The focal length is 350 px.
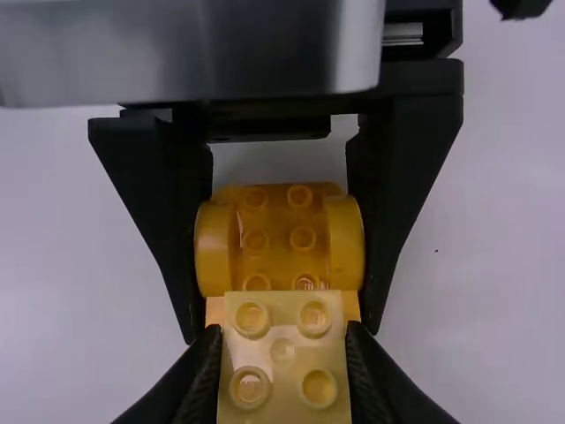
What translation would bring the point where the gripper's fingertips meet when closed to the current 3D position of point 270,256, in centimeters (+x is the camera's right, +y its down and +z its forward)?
(-0.4, -2.3, 0.6)

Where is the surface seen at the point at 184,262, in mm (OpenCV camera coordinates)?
(-29, 14, 102)

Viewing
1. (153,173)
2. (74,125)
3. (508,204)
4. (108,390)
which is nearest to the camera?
(153,173)

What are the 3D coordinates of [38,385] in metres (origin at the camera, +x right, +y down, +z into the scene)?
(-0.090, 0.062, 0.126)

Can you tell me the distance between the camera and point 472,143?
16.9 centimetres

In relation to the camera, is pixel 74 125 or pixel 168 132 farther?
pixel 74 125

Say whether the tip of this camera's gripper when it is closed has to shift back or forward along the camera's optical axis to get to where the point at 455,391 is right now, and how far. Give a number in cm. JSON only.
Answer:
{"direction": "forward", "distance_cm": 2.4}

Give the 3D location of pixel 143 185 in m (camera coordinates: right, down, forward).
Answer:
(-0.038, -0.008, 0.093)

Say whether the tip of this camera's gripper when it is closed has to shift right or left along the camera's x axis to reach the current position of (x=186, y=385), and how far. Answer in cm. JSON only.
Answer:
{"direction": "left", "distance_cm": 1.8}

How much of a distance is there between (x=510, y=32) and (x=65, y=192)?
26.4cm

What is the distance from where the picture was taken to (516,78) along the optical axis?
18.8 cm

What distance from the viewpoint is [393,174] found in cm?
8.9

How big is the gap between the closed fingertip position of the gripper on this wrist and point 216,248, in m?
0.03

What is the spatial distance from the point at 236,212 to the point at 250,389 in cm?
4.8

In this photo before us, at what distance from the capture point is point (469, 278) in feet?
0.45

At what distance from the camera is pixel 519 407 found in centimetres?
11.6

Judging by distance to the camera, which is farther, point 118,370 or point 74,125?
point 74,125

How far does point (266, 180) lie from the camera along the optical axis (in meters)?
0.16

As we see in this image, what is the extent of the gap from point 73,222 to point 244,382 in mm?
119

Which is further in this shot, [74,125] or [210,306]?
[74,125]

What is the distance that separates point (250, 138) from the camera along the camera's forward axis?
12.3 cm

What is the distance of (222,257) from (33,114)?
0.17 m

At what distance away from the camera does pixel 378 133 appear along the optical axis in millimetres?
95

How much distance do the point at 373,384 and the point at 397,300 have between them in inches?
3.02

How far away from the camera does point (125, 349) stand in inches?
5.16

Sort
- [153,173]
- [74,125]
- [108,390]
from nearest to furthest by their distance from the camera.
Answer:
[153,173]
[108,390]
[74,125]

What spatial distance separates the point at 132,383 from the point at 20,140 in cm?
14.4
